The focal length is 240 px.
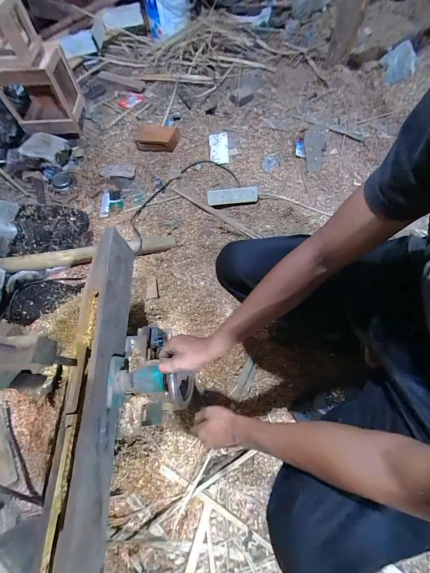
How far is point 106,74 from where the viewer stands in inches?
58.10

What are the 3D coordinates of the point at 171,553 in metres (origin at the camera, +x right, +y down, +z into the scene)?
(-0.101, 0.631, 0.571)

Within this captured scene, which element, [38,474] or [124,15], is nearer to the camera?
[38,474]

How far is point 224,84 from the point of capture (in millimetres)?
1305

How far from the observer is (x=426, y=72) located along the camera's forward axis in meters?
1.159

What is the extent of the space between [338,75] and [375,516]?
1.619 m

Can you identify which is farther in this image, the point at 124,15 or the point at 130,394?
the point at 124,15

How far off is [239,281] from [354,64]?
57.06 inches

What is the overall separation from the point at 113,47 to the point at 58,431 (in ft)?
6.974

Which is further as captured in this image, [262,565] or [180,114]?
[180,114]

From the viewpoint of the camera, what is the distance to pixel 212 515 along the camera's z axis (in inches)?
24.01

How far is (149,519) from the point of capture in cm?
58.1

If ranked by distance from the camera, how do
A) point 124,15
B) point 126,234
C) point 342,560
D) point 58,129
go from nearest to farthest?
point 342,560 < point 126,234 < point 58,129 < point 124,15

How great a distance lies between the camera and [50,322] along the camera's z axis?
2.343 ft

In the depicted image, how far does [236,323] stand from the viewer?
0.427 metres

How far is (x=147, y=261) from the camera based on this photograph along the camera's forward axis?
88.9 cm

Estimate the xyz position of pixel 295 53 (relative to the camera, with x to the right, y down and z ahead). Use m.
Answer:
(0.454, -1.305, 1.337)

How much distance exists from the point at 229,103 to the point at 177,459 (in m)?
1.551

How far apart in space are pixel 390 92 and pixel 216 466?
170.6 centimetres

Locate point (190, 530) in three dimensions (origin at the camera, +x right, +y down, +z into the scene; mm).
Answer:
(-60, 598, 592)

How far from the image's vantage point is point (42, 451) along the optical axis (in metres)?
0.653

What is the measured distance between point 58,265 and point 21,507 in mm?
687

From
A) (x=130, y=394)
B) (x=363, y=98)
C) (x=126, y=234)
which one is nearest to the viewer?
(x=130, y=394)
